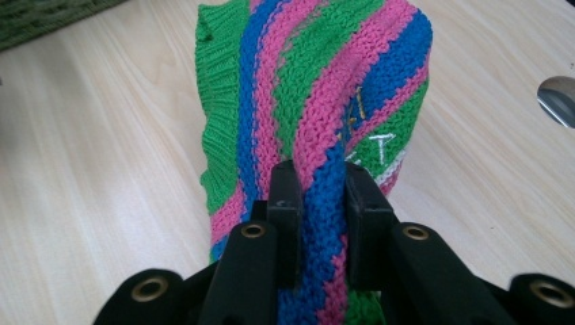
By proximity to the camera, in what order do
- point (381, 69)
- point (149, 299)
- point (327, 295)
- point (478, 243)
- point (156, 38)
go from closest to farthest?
1. point (149, 299)
2. point (327, 295)
3. point (381, 69)
4. point (478, 243)
5. point (156, 38)

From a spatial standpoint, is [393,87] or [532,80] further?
[532,80]

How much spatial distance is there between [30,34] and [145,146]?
16.6 cm

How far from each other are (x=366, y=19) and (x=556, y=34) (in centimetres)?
26.3

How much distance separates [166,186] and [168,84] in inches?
3.62

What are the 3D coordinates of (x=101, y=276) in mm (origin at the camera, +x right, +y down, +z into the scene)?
(-129, 80, 203)

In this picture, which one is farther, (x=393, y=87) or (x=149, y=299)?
(x=393, y=87)

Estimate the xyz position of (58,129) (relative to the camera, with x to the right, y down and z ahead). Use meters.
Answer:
(-0.190, -0.028, 0.244)

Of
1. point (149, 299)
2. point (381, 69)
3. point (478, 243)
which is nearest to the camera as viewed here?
point (149, 299)

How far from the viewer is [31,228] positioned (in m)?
0.22

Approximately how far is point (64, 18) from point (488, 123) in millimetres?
386

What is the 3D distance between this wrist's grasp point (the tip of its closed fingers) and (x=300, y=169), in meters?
0.02

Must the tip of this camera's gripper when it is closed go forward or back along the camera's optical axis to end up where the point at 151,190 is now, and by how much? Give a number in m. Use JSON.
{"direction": "forward", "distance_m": 0.111}

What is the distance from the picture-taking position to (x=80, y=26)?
28.2 cm

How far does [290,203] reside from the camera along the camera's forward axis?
0.07m

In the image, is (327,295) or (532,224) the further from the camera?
(532,224)

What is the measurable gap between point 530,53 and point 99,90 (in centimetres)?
38.0

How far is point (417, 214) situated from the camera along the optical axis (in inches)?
8.32

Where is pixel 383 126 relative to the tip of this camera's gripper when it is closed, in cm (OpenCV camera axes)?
(2.8, -2.0, 0.2)

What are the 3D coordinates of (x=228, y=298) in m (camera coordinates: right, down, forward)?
(-0.010, 0.023, 0.049)

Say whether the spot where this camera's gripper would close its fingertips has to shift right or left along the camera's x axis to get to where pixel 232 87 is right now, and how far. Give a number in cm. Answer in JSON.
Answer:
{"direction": "left", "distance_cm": 3.4}

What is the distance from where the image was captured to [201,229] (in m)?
0.21

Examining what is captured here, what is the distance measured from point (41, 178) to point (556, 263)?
1.248ft

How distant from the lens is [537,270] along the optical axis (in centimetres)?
19.8

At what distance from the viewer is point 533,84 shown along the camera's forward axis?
0.25m

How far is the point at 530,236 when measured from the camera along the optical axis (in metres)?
0.20

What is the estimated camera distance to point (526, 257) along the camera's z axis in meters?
0.20
